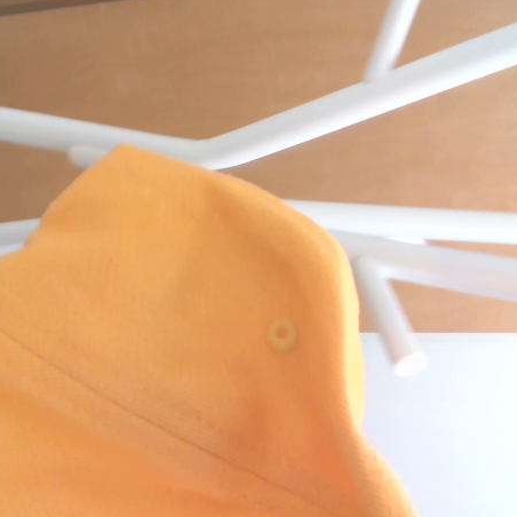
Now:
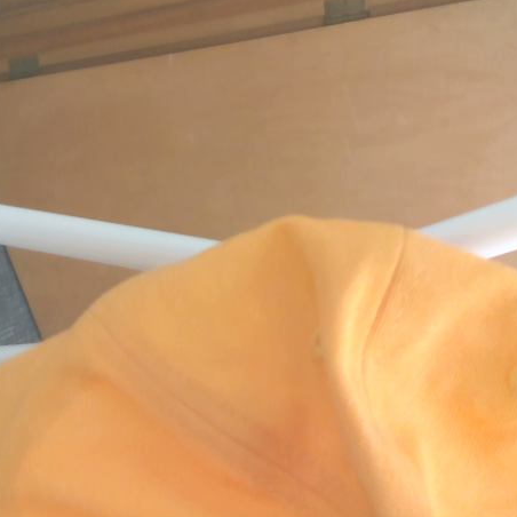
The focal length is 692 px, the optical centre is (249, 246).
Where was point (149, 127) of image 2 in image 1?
[81, 75]
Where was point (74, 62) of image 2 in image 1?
[7, 7]
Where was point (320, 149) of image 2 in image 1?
[246, 101]
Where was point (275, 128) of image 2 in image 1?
[203, 80]
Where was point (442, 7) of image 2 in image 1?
out of view
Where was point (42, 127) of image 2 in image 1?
out of view
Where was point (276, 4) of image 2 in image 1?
out of view
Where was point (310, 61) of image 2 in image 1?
[237, 16]
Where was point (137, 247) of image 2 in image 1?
[58, 132]
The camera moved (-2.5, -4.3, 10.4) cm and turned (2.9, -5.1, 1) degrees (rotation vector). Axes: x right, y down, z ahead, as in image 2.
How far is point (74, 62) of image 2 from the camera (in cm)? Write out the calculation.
Match in image 1: (7, 7)
Lens distortion: small
Corrected for the turn = (7, 7) rotated by (-2.9, 5.1, -1) degrees = (74, 55)
Parallax in y = 55 - 62 = -7 px, too small to triangulate
Depth: about 163.8 cm
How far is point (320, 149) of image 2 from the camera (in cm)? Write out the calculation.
Match in image 1: (246, 101)
Lens distortion: small
Corrected for the turn = (246, 101) rotated by (-2.9, 5.1, -1) degrees = (305, 136)
Parallax in x = 305 - 320 = -15 px
Pixels from centre = 305 - 249 = 56 px
Depth = (focal length * move right - pixels from centre * move ahead) / parallax = (692 * (-2.5) - 56 * 10.4) / (-15) = (-1730 - 582.4) / (-15) = -2312.4 / (-15) = 154.2 cm
